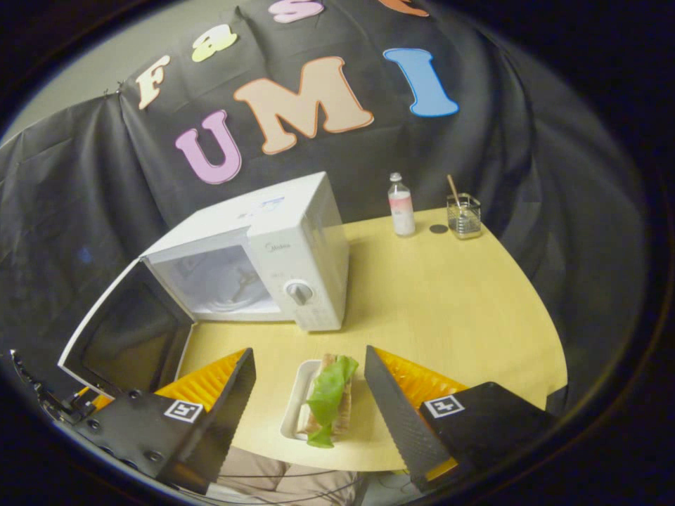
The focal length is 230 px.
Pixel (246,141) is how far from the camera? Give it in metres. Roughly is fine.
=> 0.61 metres
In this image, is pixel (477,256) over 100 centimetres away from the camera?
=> no
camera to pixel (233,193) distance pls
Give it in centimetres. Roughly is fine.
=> 75 centimetres
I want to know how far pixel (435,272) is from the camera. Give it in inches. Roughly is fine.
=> 18 inches
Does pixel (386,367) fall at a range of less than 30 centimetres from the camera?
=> yes
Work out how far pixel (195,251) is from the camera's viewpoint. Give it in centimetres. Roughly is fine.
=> 32 centimetres
